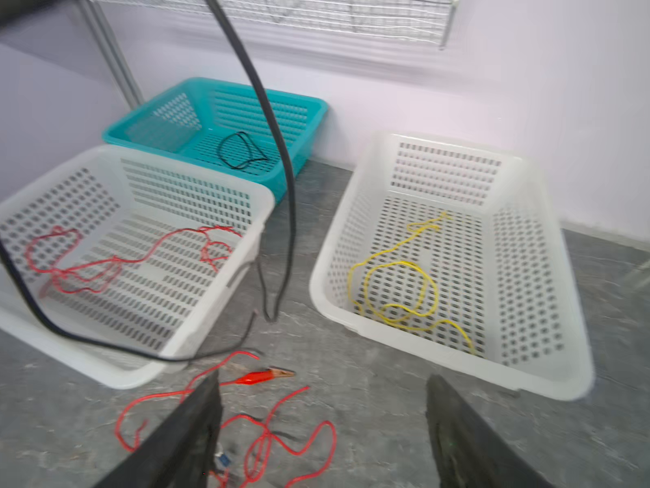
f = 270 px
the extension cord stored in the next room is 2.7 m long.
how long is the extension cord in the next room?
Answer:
the extension cord in the next room is 2.7 m long.
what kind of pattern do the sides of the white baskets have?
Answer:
they're covered in rows of small holes.
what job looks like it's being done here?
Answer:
sorting cables into baskets by color
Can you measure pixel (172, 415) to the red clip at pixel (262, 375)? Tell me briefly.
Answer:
About 27.5 centimetres.
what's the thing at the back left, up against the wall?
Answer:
a teal plastic basket
